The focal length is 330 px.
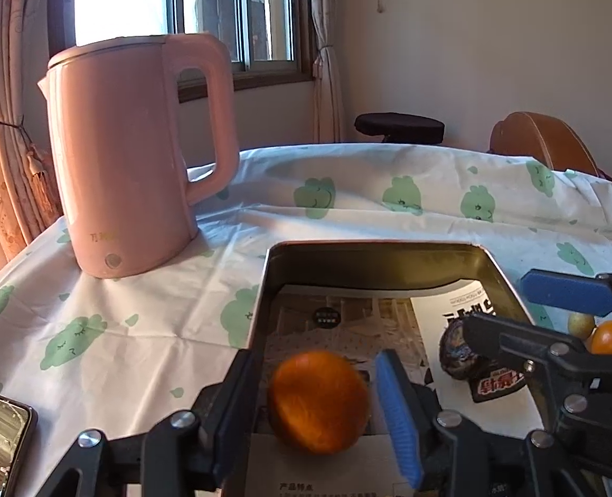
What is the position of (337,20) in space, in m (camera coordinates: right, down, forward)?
(0.221, -1.733, 1.991)

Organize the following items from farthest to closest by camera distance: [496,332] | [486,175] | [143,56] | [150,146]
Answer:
1. [486,175]
2. [150,146]
3. [143,56]
4. [496,332]

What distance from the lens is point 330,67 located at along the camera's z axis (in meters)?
2.02

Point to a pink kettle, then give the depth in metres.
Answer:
[141, 152], 0.242 metres

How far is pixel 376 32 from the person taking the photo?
2012 millimetres

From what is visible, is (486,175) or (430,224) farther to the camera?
(486,175)

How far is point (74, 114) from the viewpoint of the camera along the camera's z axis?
0.643ft

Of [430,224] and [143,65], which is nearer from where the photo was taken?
[143,65]

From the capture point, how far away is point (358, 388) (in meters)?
0.10

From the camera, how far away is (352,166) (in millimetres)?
356

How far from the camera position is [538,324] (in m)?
0.19

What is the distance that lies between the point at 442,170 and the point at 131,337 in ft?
1.17

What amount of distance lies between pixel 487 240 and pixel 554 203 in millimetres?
145

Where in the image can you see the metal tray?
(266, 295)

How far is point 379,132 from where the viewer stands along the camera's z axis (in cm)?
191.5

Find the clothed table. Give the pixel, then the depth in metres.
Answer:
(123,338), 0.201 metres

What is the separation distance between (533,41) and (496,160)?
2299mm

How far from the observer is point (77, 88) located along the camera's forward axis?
0.611 feet

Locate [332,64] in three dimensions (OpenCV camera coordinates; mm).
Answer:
(175, -1312, 2015)

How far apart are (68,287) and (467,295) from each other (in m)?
0.35
